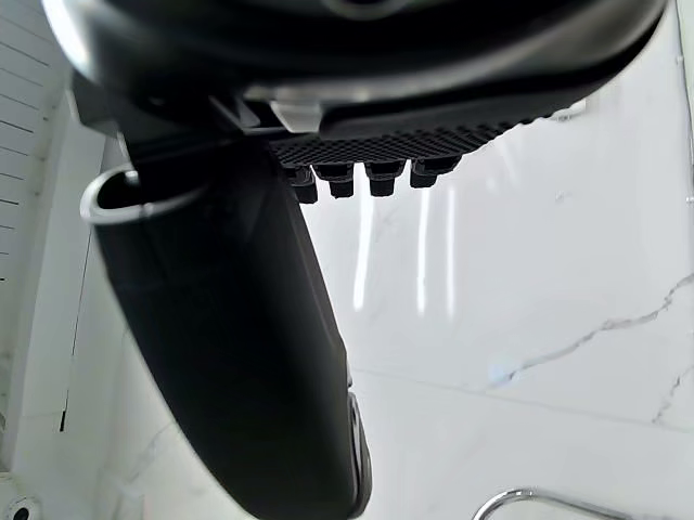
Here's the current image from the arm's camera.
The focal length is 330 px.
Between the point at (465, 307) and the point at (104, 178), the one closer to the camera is the point at (104, 178).
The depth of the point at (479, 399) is 68.4 cm.
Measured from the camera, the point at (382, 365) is 82.2 cm away.
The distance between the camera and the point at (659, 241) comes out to 56.8 cm.
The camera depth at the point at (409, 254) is 84.0 cm.
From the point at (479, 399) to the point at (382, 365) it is 23.7 cm.
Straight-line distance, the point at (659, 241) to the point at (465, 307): 35.6 cm.
